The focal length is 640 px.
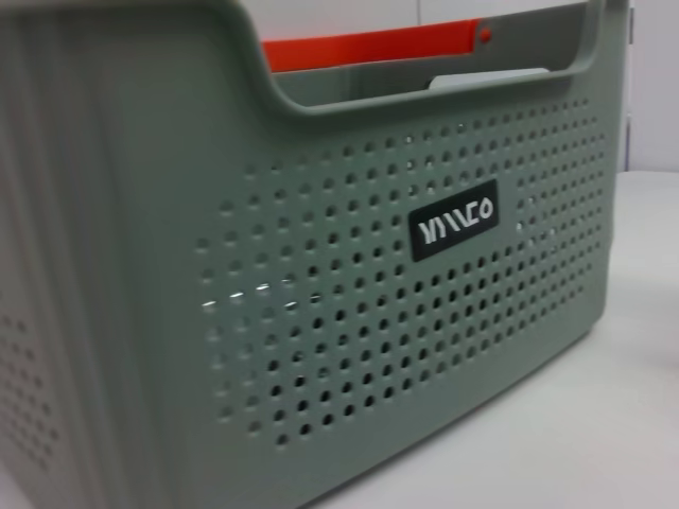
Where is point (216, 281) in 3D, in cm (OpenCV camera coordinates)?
(-3.8, 0.7, 21.2)

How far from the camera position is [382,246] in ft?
0.829

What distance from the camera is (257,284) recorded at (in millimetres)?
222

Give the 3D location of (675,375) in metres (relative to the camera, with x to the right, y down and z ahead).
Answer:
(0.180, 0.062, 0.344)

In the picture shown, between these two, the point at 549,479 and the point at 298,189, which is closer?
the point at 298,189

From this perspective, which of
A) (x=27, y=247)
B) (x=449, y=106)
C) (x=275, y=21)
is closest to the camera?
(x=27, y=247)

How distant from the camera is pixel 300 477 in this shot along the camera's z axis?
0.820 ft

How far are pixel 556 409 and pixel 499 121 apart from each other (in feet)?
0.475

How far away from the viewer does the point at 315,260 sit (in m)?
0.235

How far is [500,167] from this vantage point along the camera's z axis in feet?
0.953

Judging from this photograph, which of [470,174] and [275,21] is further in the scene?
[275,21]

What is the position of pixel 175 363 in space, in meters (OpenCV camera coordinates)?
(-0.051, 0.033, 0.208)

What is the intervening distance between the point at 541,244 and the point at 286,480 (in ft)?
0.561

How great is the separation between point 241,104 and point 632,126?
0.795 meters

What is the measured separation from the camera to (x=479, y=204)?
0.285 metres

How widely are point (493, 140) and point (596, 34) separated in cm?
8.6

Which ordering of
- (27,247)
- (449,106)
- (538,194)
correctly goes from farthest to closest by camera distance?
(538,194) > (449,106) > (27,247)

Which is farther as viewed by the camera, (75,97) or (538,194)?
(538,194)

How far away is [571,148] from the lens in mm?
330

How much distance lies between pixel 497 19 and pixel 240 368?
1.100 feet

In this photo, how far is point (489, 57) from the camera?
0.456m

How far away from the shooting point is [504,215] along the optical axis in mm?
299

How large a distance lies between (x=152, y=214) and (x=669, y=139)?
817 mm
